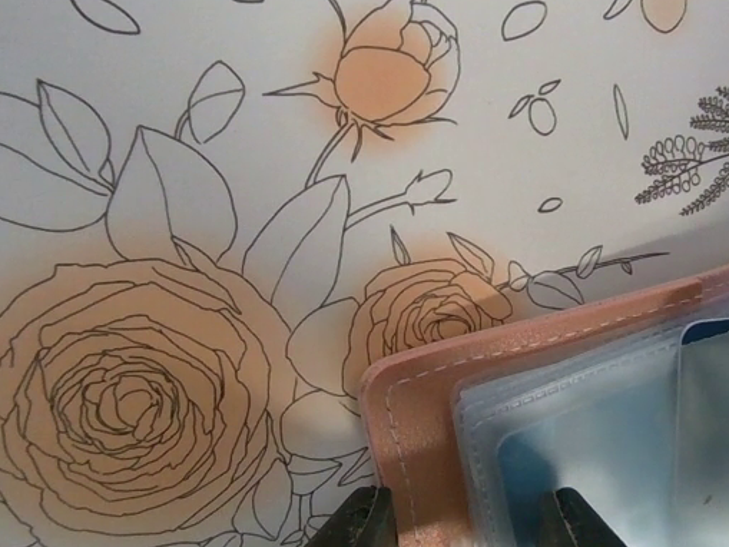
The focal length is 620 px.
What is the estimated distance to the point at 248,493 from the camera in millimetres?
91

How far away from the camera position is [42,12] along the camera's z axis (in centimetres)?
7.6

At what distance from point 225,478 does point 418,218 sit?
0.05m

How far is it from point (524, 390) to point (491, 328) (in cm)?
1.1

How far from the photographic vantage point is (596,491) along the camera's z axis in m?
0.10

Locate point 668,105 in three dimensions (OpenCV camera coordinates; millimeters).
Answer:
(50, -28, 97)

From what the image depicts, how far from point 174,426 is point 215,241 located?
2.6 cm

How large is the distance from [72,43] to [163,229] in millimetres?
23

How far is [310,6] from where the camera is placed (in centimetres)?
8.2

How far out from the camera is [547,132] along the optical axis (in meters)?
0.09

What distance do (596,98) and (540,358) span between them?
0.04m

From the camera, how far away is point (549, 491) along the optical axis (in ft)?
0.31

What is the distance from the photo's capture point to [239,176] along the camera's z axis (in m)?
0.08

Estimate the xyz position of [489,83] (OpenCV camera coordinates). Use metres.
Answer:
(0.018, -0.028, 0.090)

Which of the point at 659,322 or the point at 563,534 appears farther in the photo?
the point at 659,322

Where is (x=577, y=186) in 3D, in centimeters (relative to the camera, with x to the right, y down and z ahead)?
(3.4, -1.4, 9.6)

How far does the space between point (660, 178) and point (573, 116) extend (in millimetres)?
20

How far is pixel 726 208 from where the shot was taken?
104mm

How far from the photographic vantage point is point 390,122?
3.43 inches

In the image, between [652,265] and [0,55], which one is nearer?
[0,55]

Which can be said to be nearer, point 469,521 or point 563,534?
point 563,534
